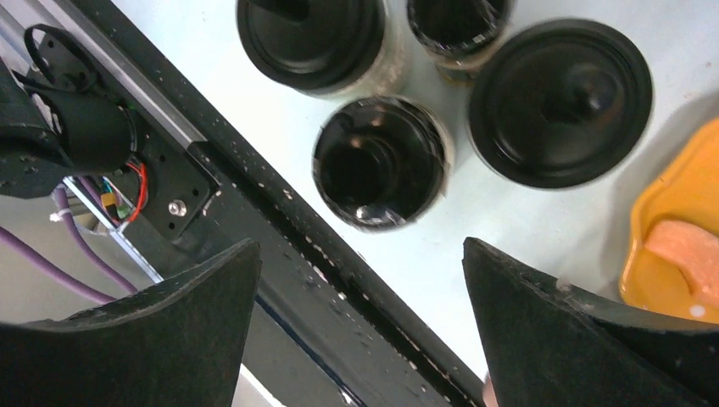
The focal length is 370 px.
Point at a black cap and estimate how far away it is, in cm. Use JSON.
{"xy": [560, 103], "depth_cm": 12.7}
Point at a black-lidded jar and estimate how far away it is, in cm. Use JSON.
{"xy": [382, 163], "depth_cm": 12.5}
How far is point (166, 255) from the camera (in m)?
0.320
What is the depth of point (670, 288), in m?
0.217
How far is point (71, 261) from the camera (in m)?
0.338
